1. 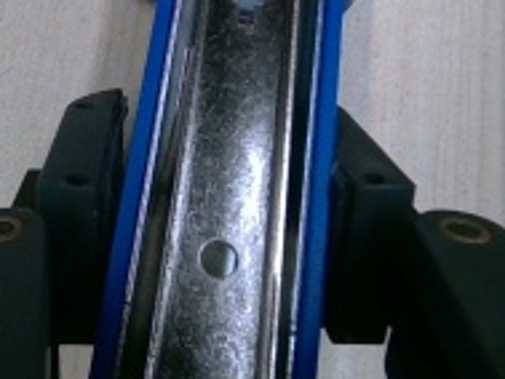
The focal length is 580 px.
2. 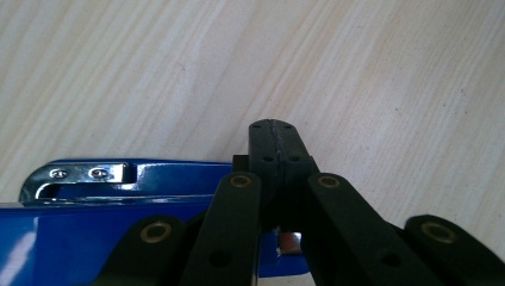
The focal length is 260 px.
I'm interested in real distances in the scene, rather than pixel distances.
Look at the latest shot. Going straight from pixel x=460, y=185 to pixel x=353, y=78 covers 7 cm.
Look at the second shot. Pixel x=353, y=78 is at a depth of 13 cm.
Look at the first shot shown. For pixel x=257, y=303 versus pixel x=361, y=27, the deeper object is pixel x=361, y=27.
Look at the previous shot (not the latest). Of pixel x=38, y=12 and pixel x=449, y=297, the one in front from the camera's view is pixel x=449, y=297.
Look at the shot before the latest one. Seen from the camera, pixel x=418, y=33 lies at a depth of 12 cm.
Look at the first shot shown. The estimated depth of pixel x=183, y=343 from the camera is 7 cm.
